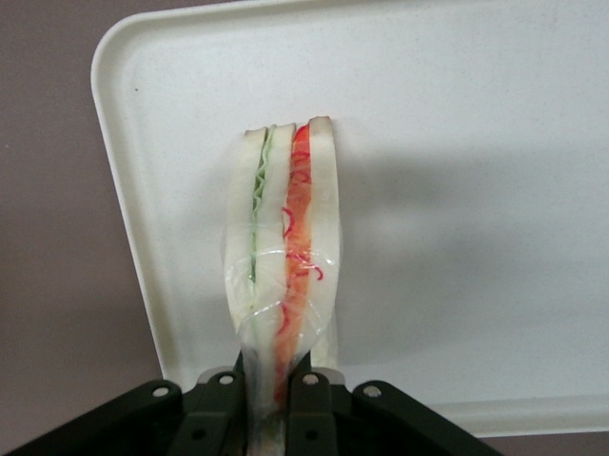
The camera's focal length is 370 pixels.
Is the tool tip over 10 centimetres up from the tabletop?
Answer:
no
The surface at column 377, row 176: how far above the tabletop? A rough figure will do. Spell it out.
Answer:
zero centimetres
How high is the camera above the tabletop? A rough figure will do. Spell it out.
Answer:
twenty-one centimetres
